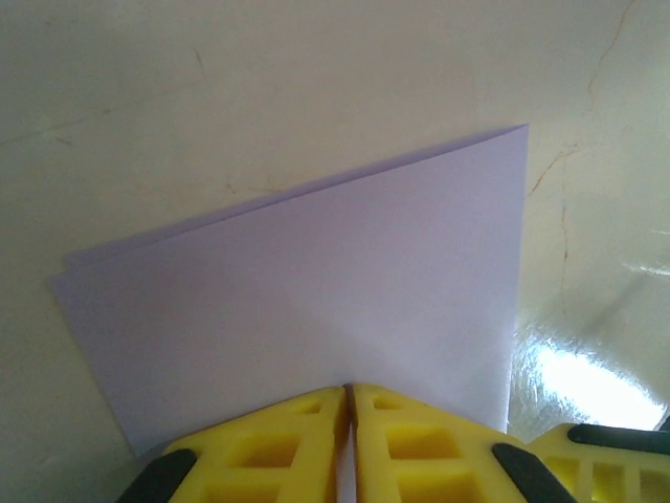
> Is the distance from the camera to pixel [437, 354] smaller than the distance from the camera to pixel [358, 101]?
no
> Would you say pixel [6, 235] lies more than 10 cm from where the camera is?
no
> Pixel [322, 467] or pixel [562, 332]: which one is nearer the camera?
pixel [322, 467]
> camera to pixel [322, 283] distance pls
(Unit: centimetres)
8.0
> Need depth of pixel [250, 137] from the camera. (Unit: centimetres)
6.4
